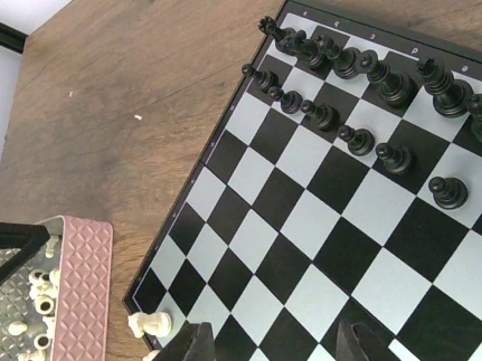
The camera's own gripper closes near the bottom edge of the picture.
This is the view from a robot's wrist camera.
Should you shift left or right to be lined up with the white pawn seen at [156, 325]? left
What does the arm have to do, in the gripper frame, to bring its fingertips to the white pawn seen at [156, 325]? left by 0.085 m, then down by 0.150 m, then forward by 0.173 m
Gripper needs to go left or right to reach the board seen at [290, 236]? right
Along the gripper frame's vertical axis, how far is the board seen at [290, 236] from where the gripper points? down by 0.068 m
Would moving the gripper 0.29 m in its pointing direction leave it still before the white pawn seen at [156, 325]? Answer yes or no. no
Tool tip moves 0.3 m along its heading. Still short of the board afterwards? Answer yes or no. no
